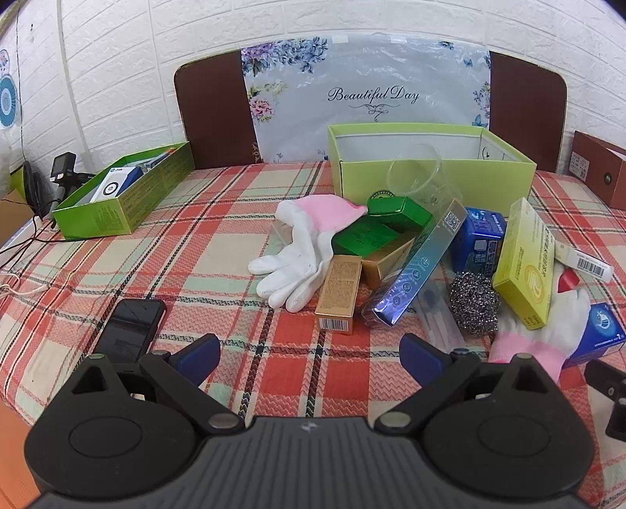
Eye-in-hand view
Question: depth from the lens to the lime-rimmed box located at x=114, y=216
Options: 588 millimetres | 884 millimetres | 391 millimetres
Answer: 391 millimetres

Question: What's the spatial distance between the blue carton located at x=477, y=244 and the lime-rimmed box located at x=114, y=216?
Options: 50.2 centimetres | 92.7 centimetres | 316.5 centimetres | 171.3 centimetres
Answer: 50.2 centimetres

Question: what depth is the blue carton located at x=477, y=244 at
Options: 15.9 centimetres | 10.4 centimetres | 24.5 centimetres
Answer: 24.5 centimetres

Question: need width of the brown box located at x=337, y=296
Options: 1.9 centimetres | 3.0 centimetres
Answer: 3.0 centimetres

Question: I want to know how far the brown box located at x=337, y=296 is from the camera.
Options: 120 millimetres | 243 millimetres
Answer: 243 millimetres

